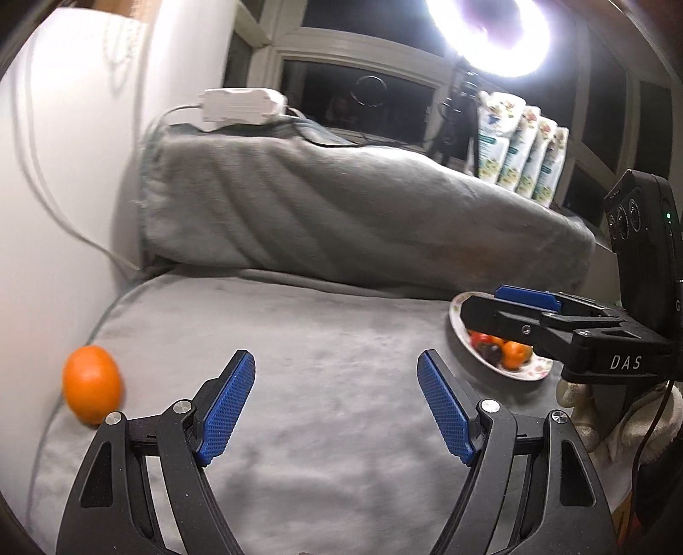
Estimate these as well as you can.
From where the picture was taken, pixel column 497, row 349 is about 0.263 metres away.
Pixel column 373, row 86 appears at a camera distance of 0.841 metres.
Along the camera's viewing axis, pixel column 228, row 157 is 0.278 metres out.
Of pixel column 509, row 406 and pixel column 314, row 102, the one farther from the camera is pixel column 314, row 102.
The distance between the lens and pixel column 416, row 180 is 0.297 metres.
The distance between the lens and pixel column 274, row 227 is 0.323 metres.
